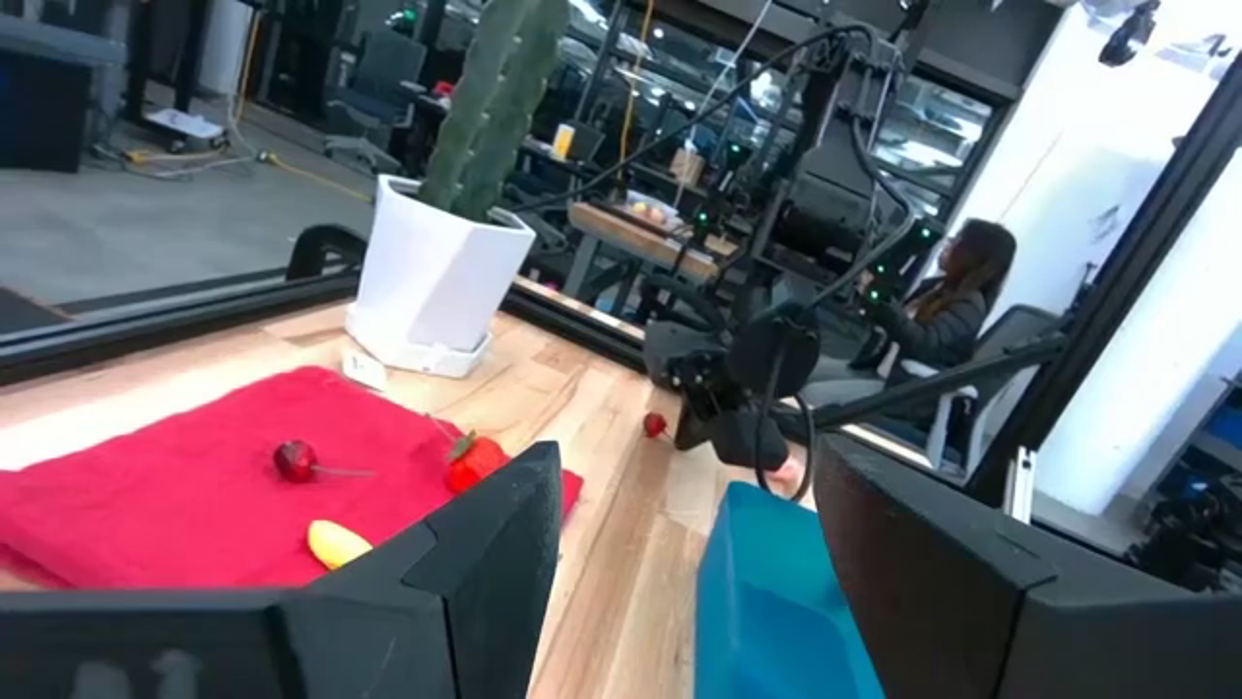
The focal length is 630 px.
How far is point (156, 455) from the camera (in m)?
0.332
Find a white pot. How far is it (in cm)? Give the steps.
Location: (441, 263)
Opposite edges: (366, 261), (498, 306)
Apparent span = sqrt((498 - 366)^2 + (306 - 261)^2) = 139 px
Actual span ≈ 11.5 cm
Depth = focal length * actual span / apparent span = 630 * 11.5 / 139 = 52.1 cm
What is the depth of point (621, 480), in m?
0.519
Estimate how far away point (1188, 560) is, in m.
0.733
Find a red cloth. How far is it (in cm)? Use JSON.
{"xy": [165, 507], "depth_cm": 30.3}
